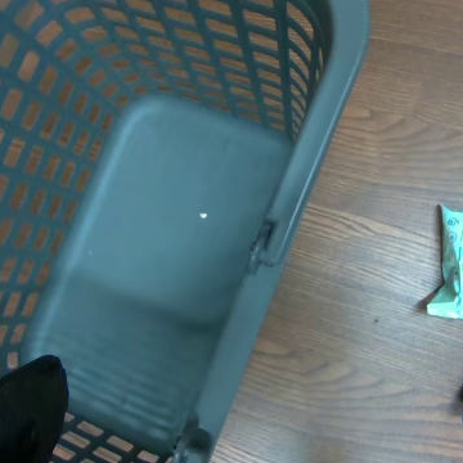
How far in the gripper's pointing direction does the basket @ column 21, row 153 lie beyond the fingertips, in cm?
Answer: 29.7 centimeters
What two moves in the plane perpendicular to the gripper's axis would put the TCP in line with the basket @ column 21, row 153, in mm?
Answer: left by 235 millimeters / down by 29 millimeters
